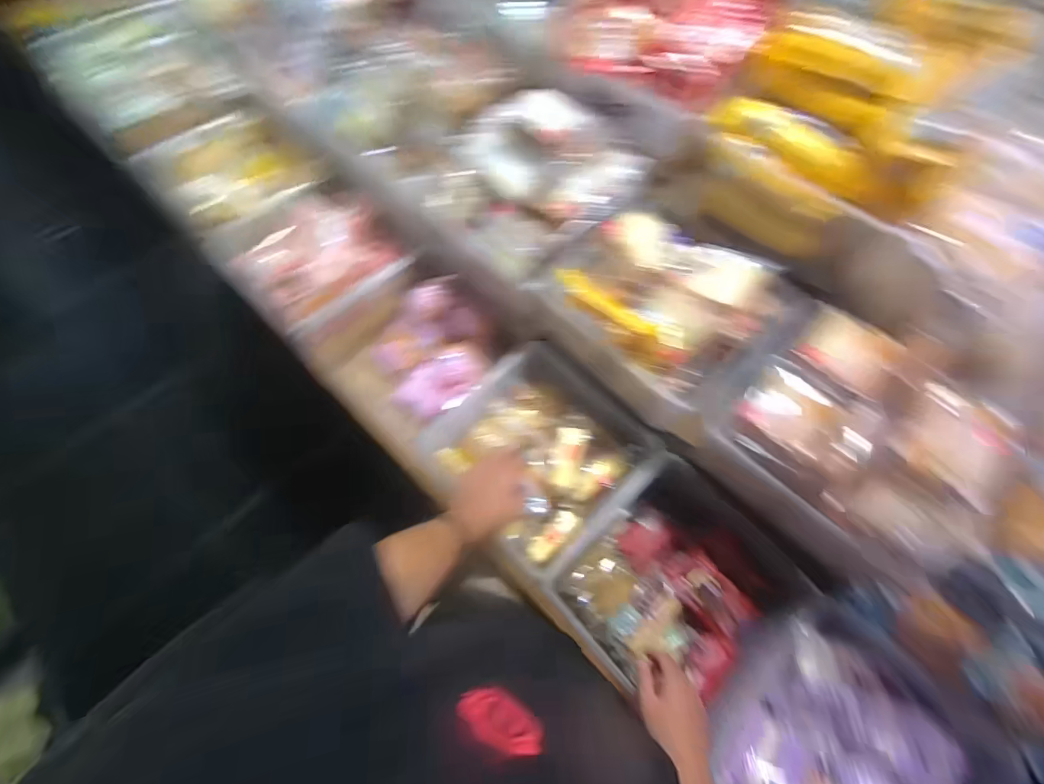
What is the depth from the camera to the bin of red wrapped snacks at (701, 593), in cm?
71.7
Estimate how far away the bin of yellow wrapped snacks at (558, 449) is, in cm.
77.9
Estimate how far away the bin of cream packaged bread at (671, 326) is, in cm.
69.0
